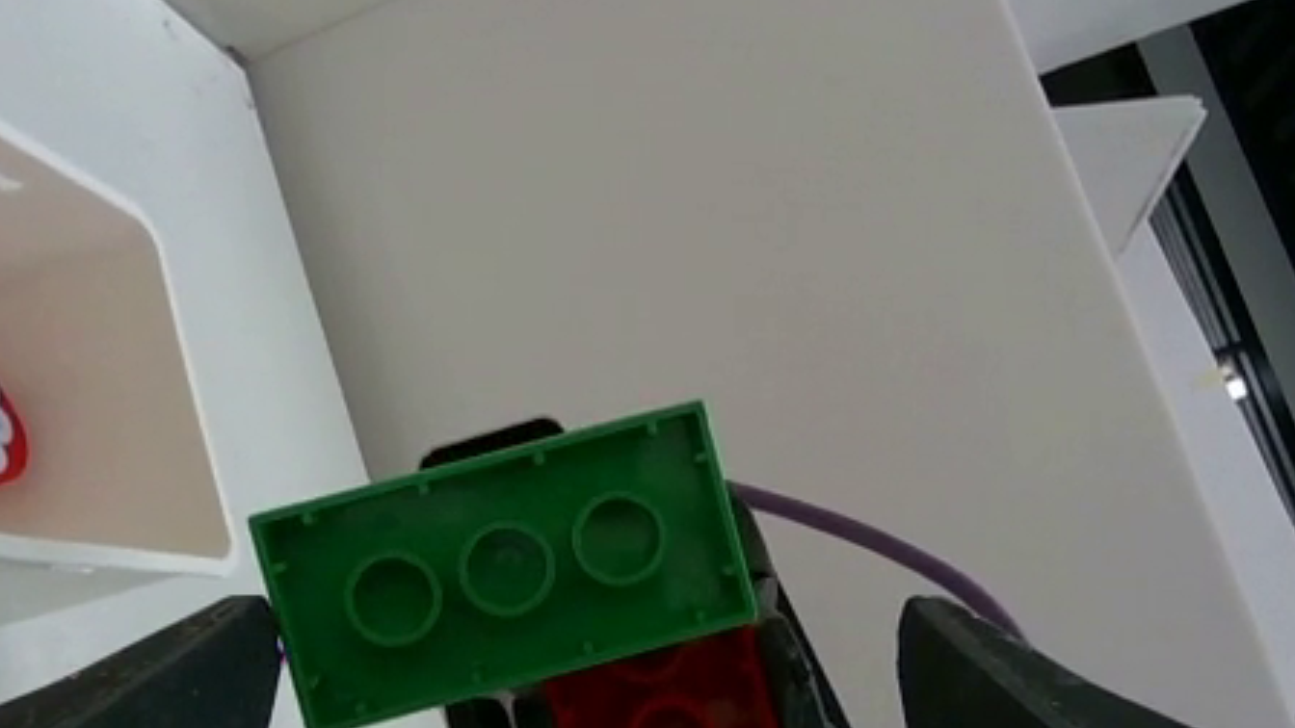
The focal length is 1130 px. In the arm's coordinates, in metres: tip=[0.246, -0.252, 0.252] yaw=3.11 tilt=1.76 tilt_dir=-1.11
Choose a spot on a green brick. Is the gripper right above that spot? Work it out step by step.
Green brick: at (565, 553)
Going straight down, the gripper lands at: (600, 618)
Error right in the picture ≈ -0.007 m
Error up in the picture ≈ 0.008 m
Picture right, in the arm's axes = (cos(yaw), sin(yaw)) = (cos(3.11), sin(3.11)) = (-1.000, 0.032)
Picture up, in the arm's axes = (-sin(yaw), cos(yaw)) = (-0.032, -1.000)
Move = error right × picture right + error up × picture up = -0.007 × (-1.000, 0.032) + 0.008 × (-0.032, -1.000) = (0.007, -0.008) m
New position = tip + move = (0.246, -0.252) + (0.007, -0.008) = (0.253, -0.260) m
Length of the move = √(0.007² + (-0.008)²) = 0.011 m
Lined up (within 0.02 m)? 0.011 < 0.02, so yes
